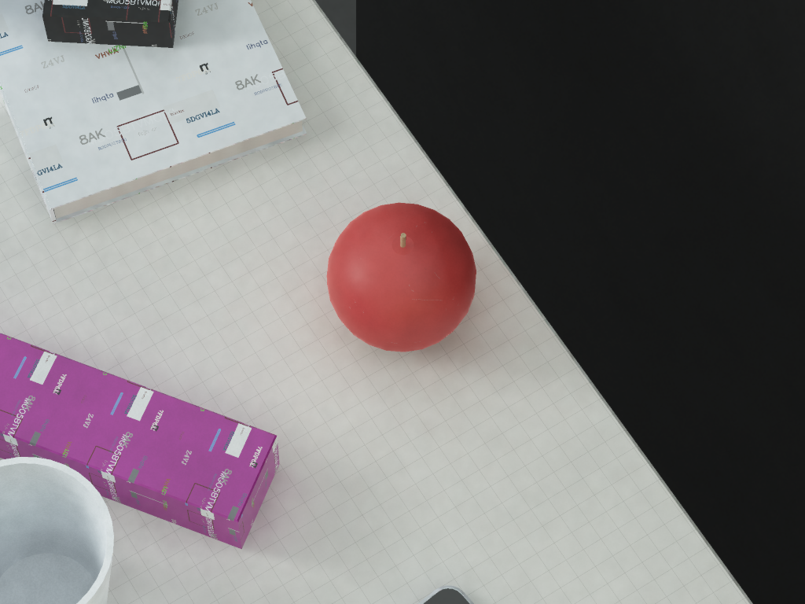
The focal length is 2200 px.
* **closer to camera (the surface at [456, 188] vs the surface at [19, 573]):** The surface at [19, 573]
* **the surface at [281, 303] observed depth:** 43.5 in
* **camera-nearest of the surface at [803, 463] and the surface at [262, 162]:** The surface at [262, 162]
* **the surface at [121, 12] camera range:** 44.4 in
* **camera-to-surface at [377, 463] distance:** 42.0 in
